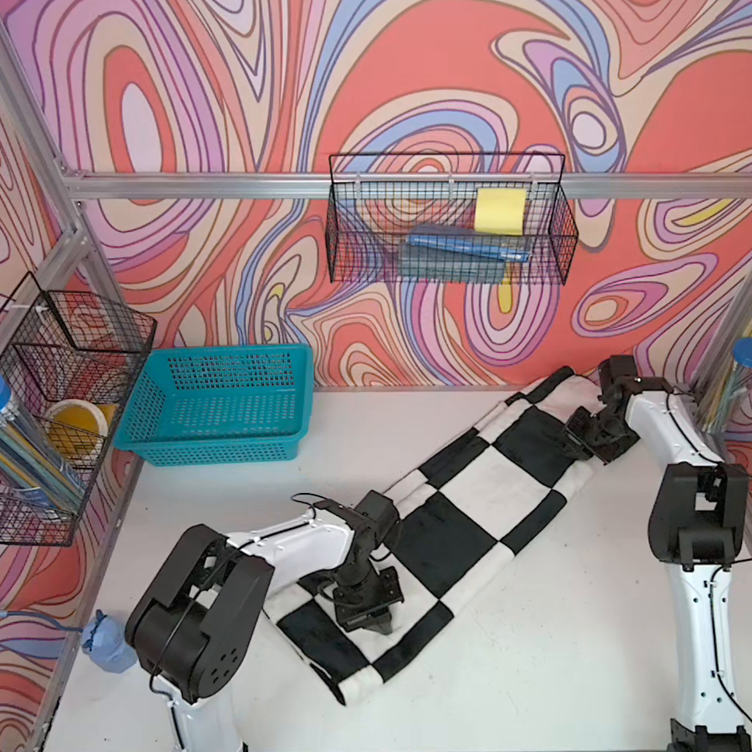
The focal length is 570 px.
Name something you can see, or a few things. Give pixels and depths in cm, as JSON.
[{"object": "black white checkered pillowcase", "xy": [463, 511], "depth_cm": 101.9}, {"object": "teal plastic basket", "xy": [261, 409], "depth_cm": 119.4}]
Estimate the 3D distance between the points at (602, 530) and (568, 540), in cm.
6.8
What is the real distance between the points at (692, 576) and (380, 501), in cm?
40.5
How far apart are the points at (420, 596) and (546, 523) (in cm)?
26.0
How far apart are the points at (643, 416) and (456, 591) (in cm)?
39.3
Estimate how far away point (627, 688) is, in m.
0.848
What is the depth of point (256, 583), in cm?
49.2
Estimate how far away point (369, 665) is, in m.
0.842
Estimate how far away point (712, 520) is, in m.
0.699
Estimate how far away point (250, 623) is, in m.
0.506
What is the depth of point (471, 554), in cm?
95.7
